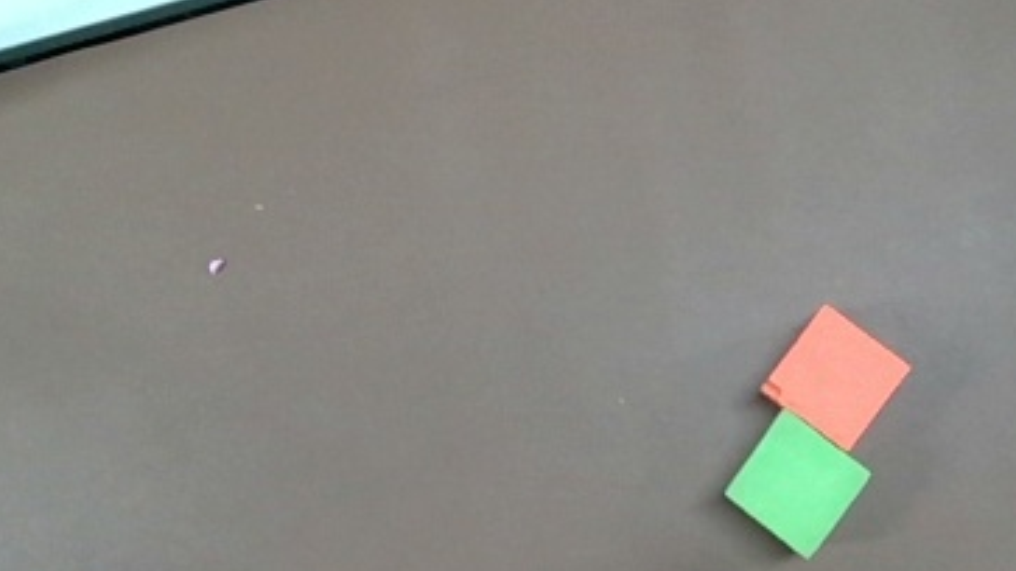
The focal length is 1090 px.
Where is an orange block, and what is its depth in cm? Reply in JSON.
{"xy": [838, 376], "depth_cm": 59.4}
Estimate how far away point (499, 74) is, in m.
0.677
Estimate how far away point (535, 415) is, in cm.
66.7
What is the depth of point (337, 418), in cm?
67.6
